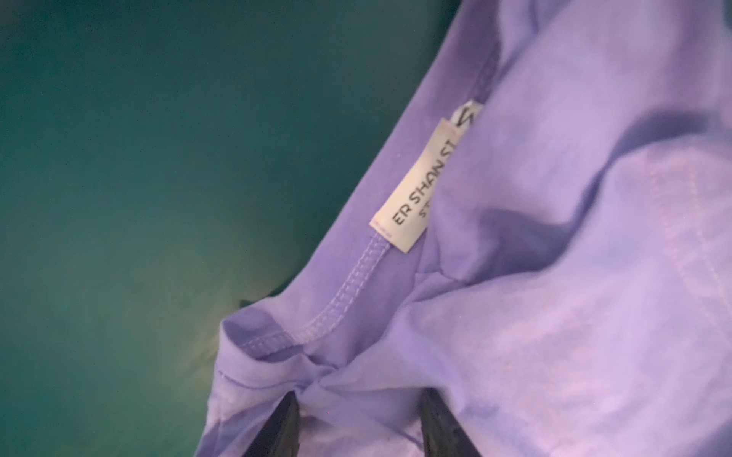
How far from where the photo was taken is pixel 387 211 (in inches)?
3.43

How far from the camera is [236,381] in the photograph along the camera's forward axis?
0.09 m

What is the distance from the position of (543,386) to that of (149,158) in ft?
0.49

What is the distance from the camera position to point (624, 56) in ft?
0.22

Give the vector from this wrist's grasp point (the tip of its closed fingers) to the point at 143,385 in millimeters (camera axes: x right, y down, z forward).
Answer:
(-82, -1, 2)

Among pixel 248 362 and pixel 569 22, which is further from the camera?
pixel 248 362

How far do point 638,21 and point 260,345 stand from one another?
14.0cm

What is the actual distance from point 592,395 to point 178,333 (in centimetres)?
14.9

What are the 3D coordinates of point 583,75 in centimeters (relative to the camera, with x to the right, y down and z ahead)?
(5.9, -4.3, 6.9)

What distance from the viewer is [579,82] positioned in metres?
0.07

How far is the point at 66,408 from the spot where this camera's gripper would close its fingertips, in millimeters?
114

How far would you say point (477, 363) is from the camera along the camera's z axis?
0.281ft

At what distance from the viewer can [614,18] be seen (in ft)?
0.21

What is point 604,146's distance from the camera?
0.07 m

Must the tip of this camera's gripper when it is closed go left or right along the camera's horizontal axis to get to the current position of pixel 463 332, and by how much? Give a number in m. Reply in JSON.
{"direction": "right", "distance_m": 0.034}

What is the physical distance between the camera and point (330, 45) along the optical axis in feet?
0.26

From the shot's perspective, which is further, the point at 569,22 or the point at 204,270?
the point at 204,270

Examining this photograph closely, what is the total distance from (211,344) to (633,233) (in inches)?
5.60

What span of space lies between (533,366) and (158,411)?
0.453 feet

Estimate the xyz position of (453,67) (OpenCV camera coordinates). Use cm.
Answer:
(2.8, -5.2, 8.0)

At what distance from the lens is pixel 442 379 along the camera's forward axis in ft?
0.28

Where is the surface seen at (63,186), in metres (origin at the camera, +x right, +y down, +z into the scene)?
(-0.100, -0.018, 0.085)

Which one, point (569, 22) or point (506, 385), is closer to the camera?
point (569, 22)

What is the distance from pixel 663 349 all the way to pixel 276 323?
0.438 feet
